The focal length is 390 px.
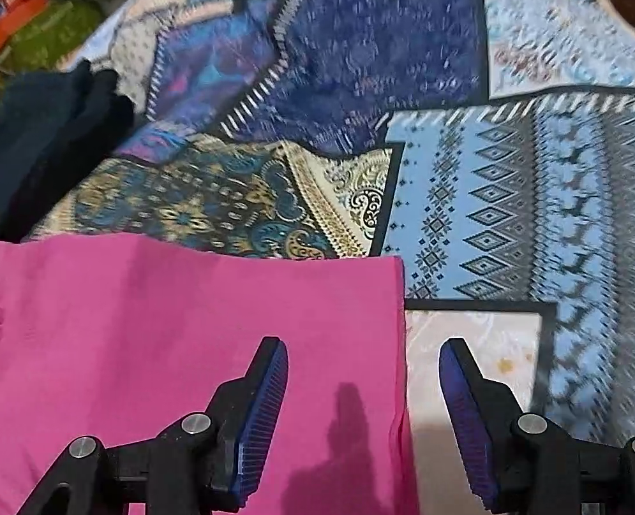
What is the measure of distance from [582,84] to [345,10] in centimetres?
24.8

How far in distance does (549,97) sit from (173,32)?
45.8cm

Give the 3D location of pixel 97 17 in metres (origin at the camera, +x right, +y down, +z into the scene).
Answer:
(-0.948, -0.980, 1.230)

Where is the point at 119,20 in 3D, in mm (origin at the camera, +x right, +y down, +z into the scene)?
(-335, -379, 497)

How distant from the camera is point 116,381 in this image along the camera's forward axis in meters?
0.18

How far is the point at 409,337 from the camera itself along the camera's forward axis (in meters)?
0.18

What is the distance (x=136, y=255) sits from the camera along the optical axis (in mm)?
206

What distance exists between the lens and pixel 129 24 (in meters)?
0.47

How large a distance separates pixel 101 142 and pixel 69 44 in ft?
4.32

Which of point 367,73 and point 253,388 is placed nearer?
point 253,388

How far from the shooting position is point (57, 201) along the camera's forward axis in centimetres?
28.9

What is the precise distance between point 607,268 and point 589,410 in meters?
0.07

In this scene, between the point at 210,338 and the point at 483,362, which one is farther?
the point at 210,338

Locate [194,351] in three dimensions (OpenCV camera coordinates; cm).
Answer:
(-6.3, 4.8, 19.2)

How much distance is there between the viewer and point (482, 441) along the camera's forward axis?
6.9 centimetres

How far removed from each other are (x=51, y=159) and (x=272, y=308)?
249mm

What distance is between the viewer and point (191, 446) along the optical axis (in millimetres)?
71

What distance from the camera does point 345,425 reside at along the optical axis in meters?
0.16

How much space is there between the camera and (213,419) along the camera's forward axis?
80 mm

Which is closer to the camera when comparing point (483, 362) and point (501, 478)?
point (501, 478)

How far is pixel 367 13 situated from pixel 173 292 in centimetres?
30.6

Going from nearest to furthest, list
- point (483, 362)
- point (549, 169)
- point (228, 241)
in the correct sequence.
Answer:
point (483, 362), point (549, 169), point (228, 241)

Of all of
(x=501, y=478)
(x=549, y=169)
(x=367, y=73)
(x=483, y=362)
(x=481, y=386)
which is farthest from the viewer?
(x=367, y=73)
